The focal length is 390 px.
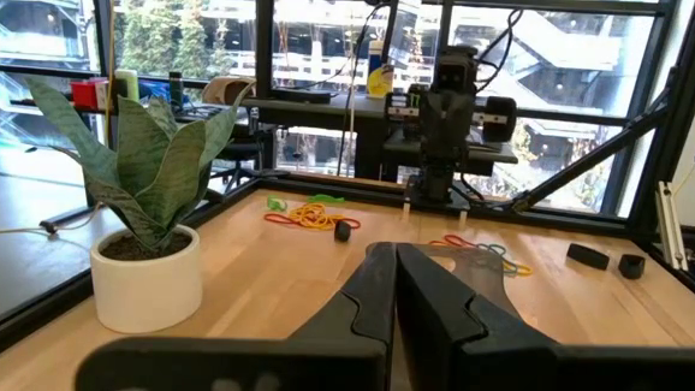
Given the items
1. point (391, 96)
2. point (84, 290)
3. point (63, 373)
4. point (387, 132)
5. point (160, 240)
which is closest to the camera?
point (63, 373)

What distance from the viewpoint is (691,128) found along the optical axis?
2.121ft

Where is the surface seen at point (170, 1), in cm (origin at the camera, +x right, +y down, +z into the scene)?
(-110.3, -120.3, 239.2)

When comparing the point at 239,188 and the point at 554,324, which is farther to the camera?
the point at 239,188

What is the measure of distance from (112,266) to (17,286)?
0.25 metres

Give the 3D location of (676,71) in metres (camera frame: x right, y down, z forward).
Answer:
(0.519, -0.196, 0.605)

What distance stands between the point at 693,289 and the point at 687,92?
0.30m

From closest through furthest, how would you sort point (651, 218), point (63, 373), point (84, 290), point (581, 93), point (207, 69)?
1. point (63, 373)
2. point (84, 290)
3. point (651, 218)
4. point (581, 93)
5. point (207, 69)

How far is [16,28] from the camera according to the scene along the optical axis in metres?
2.69

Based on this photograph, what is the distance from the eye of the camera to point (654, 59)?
6.655ft

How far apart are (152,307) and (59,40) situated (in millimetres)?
3193

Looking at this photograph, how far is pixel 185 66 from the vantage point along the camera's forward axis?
2.48 meters

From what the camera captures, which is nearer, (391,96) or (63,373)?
(63,373)

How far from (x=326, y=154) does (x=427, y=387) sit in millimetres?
2289

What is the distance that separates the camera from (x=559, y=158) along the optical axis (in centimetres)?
223.3

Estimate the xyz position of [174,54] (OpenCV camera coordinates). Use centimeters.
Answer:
(-110.4, -90.0, 247.1)

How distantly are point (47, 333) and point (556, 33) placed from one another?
241.2cm

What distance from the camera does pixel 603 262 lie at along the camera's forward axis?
0.57 m

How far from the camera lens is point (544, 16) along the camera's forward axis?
2.04m

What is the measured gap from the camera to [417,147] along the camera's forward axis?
1052 mm

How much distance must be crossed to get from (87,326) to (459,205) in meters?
0.60

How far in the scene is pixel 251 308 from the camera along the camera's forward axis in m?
0.41

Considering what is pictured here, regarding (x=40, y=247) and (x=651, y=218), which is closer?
(x=40, y=247)
